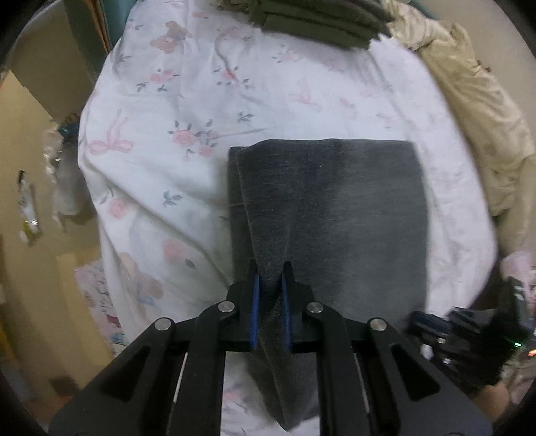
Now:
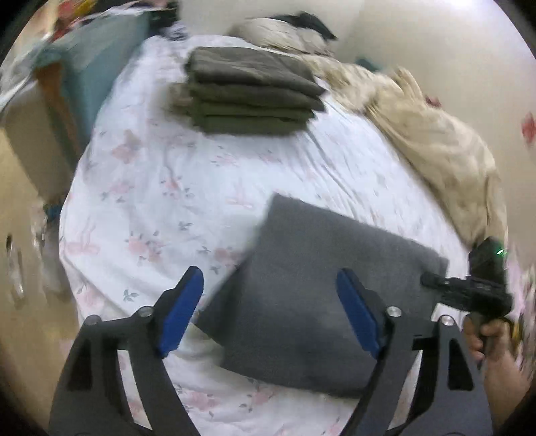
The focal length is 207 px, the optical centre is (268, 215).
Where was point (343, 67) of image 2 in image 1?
[397, 4]
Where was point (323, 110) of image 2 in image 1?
[389, 35]
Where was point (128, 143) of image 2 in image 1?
[172, 34]
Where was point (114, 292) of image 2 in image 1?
[151, 196]
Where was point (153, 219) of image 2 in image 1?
[205, 108]
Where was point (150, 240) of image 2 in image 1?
[201, 131]
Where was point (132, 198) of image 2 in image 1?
[178, 87]
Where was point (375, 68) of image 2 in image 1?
[428, 16]
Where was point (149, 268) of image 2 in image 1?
[199, 163]
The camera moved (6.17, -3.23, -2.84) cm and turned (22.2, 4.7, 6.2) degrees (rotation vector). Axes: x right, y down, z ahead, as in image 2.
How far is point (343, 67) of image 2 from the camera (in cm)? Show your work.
Match in image 1: (397, 4)
Lens distortion: too large to triangulate
Depth by eye ≈ 84.0 cm
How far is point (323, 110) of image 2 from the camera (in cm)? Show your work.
Match in image 1: (389, 35)
Lens distortion: too large to triangulate
Depth by eye ≈ 42.5 cm
